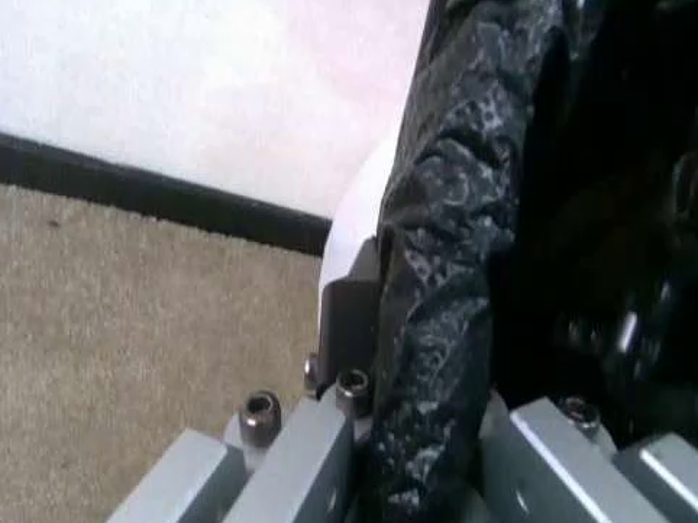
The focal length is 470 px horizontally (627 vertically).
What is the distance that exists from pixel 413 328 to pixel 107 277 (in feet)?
1.63

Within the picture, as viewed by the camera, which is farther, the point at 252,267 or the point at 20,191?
the point at 252,267

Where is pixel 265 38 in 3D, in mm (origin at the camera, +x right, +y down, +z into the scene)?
(-78, -157, 439)

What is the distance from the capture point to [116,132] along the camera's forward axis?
48.0 centimetres

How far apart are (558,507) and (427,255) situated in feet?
0.12

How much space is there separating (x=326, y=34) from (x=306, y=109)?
7.2 centimetres

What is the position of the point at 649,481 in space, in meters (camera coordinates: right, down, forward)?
(0.050, 0.027, 0.077)

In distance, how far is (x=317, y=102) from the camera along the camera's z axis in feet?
1.63

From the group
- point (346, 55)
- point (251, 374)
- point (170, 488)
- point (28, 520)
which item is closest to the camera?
point (170, 488)

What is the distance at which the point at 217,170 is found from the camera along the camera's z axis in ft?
1.76

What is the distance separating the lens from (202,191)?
0.55 meters

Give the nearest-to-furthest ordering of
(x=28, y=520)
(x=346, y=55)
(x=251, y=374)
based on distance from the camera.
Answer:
(x=28, y=520) → (x=346, y=55) → (x=251, y=374)

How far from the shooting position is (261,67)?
1.506 ft

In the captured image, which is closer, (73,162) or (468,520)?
(468,520)

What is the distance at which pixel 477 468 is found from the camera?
9.2 centimetres

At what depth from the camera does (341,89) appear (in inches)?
19.31

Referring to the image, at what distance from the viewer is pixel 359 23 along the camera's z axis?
1.457 feet

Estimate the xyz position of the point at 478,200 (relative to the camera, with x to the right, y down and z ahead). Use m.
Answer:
(0.024, -0.008, 0.086)

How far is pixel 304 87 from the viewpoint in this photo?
48.2 centimetres

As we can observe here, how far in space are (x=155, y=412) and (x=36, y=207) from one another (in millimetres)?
212

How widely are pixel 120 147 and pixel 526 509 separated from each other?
19.99 inches

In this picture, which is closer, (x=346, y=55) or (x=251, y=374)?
(x=346, y=55)
